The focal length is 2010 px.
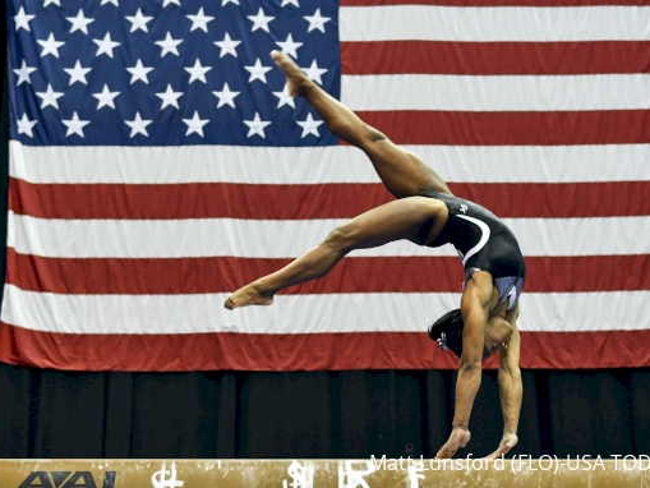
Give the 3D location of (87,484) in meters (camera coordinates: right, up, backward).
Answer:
(-1.06, -1.07, -8.95)

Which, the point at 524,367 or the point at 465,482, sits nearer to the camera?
the point at 465,482

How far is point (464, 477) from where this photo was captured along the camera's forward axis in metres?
9.03

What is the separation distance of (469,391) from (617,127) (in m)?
6.88

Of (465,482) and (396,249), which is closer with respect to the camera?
(465,482)

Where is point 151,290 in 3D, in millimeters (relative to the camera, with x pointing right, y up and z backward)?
(-1406, -377, -16275)

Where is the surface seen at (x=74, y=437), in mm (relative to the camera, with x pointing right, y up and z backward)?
(-2040, -1577, -16381)

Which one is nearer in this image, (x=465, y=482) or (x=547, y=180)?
(x=465, y=482)

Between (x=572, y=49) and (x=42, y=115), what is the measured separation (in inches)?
177

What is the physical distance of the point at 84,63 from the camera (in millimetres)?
16912

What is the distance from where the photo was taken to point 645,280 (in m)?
16.4

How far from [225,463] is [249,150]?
25.7ft

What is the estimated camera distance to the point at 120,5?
1715 centimetres

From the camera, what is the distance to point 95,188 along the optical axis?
16.5 m

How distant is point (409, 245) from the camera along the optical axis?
53.8 ft

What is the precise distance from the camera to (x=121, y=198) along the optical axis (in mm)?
16477

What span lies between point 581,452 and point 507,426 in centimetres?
561

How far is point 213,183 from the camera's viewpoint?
16543 mm

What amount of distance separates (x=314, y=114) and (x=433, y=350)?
89.9 inches

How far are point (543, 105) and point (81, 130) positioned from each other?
3.87m

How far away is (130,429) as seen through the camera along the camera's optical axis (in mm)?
16446
